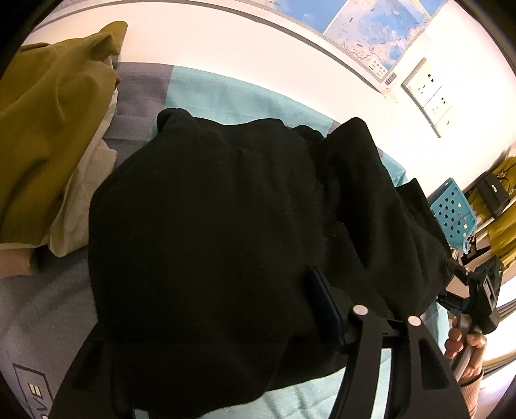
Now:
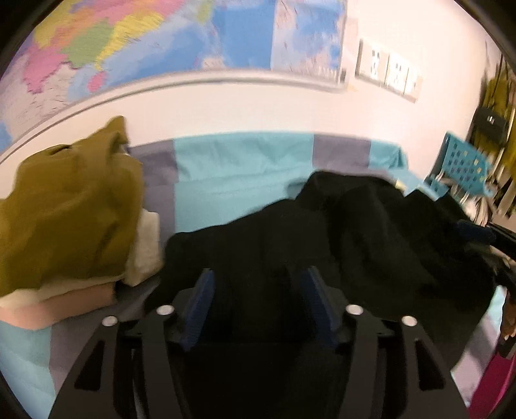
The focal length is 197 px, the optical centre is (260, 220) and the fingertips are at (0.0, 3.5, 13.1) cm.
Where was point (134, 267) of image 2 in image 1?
[63, 231]
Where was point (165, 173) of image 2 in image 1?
[147, 104]
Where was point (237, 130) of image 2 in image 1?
[253, 82]
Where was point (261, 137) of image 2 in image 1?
[276, 99]
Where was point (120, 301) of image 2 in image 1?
[45, 270]
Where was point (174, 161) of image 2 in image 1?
[164, 91]
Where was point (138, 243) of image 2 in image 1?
[77, 190]
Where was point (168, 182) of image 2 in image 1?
[148, 115]
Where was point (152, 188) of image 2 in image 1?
[125, 118]
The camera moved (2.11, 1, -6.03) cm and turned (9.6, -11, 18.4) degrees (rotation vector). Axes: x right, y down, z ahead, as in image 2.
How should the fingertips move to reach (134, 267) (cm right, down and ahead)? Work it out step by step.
In image 1: (63, 231)
Lens distortion: too large to triangulate
Depth by eye ≈ 14.8 cm
Right of the camera ≈ -11.4 cm
Down from the camera ≈ 4.3 cm
Offset = (right, down, depth) − fingertips = (-11.4, 4.3, 14.8) − (0.0, 3.5, 13.1) = (-11.4, 0.8, 1.7) cm
Between the fingers? no
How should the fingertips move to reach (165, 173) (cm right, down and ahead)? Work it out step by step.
In image 1: (147, 104)
Lens distortion: too large to triangulate
Depth by eye ≈ 29.4 cm
Right of the camera ≈ -15.9 cm
Down from the camera ≈ -7.7 cm
Offset = (right, down, depth) − fingertips = (-15.9, -7.7, 29.4) − (0.0, 3.5, 13.1) = (-15.9, -11.2, 16.3) cm
Between the fingers? no
